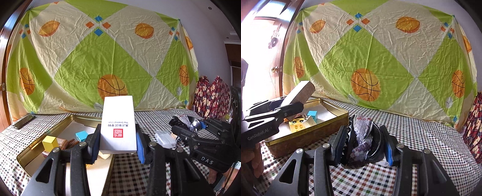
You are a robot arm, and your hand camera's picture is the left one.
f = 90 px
Of the blue block near (81, 135) and point (150, 28), which is a longer way from the camera? Answer: point (150, 28)
What depth does the camera see the yellow block near (50, 143) at? A rough figure will do. Answer: 5 in
the depth at the gold metal tray near (63, 122)? A rough figure will do. Answer: 11 in
From this vantage point, how far off is point (116, 26)? A rough figure will do. Answer: 15 in
Depth of point (129, 30) from the viewer? A rough figure will do. Answer: 15 in
Is the camera more than 3 in away from the white box near (118, 125)? Answer: yes
What's the camera depth reading for the checkered tablecloth near (132, 173)? A rough figure will do. Answer: 6 in
